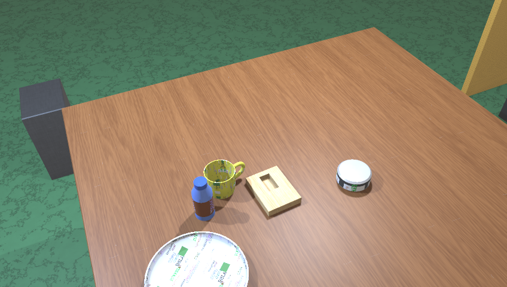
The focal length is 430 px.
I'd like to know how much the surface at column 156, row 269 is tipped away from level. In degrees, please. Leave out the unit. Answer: 24
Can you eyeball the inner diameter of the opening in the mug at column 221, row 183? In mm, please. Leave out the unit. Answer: 73
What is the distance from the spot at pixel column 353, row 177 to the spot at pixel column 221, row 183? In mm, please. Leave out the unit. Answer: 323
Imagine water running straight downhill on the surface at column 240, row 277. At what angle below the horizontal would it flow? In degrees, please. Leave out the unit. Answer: 23
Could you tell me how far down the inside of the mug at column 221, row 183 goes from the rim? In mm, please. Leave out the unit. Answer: 63
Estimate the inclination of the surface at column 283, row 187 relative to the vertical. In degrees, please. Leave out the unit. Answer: 90
